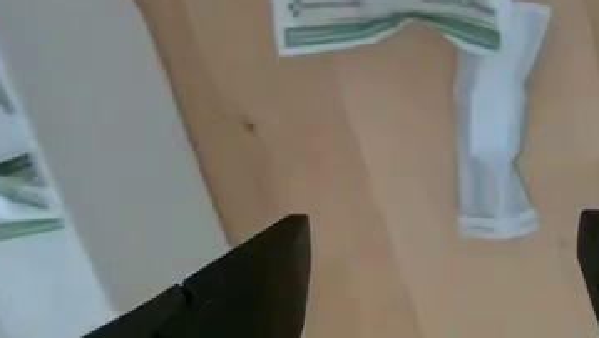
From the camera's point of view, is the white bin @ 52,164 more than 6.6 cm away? yes
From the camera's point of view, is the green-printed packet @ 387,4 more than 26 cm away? no
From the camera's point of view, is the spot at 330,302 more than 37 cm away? no
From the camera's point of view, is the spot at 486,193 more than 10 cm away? yes
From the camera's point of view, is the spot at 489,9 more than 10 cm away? yes
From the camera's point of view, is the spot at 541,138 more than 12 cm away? yes
